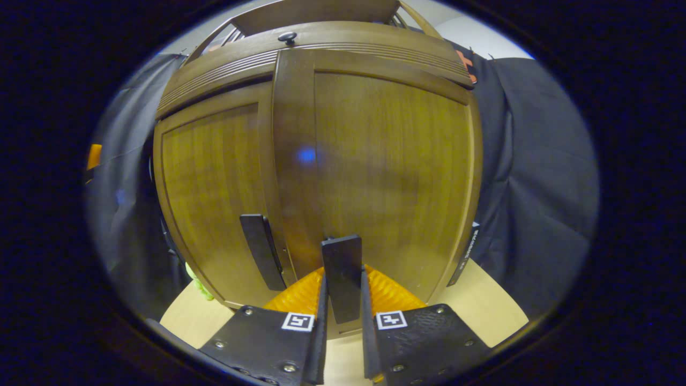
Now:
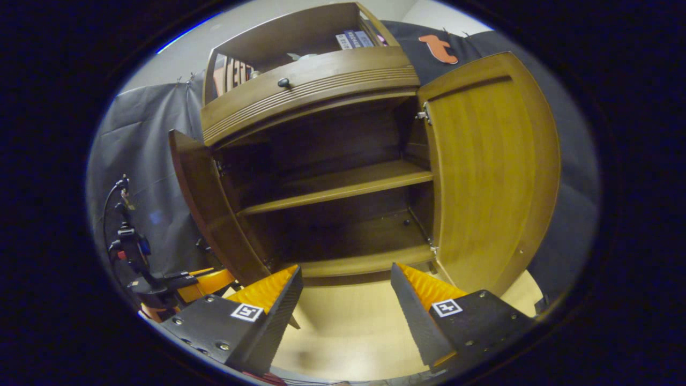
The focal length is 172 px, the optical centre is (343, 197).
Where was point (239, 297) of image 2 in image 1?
on the gripper
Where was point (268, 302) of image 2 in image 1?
on the gripper
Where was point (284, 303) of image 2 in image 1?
on the gripper
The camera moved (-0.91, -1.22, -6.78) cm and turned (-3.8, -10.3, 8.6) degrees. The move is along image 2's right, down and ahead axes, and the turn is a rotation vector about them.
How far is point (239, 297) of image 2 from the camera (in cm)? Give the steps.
In image 1: it moves with the camera, so can't triangulate
Depth by eye: about 8.0 cm
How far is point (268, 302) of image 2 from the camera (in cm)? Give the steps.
In image 1: it moves with the camera, so can't triangulate
Depth by eye: about 8.2 cm
